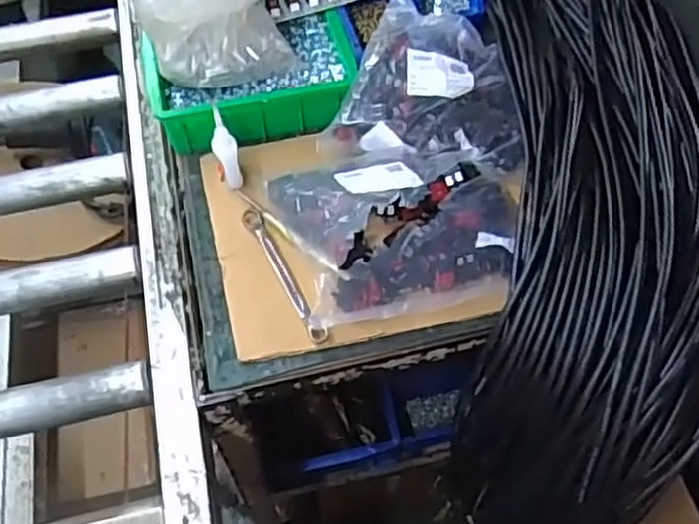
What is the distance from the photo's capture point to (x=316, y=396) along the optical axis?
1124 mm

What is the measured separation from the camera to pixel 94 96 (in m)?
1.02

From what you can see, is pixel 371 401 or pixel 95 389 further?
pixel 371 401

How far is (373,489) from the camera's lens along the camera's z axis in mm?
1361

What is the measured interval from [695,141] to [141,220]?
25.72 inches

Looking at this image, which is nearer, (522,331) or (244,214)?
(522,331)

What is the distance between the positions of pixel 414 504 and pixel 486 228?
751 millimetres

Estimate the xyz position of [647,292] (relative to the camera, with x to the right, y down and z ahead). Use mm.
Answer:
(292, 30, 699)

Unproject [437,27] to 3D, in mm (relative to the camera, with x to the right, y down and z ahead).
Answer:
(111, -294, 890)

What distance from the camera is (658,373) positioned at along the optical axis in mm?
693

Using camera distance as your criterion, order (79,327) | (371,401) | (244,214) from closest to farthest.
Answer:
(244,214) → (371,401) → (79,327)

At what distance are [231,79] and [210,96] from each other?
0.157ft

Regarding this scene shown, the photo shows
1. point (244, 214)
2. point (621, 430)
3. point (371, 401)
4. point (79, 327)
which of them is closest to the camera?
point (621, 430)

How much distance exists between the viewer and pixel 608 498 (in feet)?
2.32

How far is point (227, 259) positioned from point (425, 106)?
0.29 metres

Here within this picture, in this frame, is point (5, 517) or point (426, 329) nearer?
point (426, 329)

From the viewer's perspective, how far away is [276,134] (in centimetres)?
89.8

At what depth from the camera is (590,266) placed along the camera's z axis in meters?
0.72

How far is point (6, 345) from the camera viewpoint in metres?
1.02

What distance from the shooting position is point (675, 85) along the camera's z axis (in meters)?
0.88

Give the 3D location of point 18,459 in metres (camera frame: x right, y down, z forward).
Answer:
(-0.433, 0.258, 0.934)

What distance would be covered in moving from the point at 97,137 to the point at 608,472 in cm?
92.4

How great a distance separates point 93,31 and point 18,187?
12.56 inches
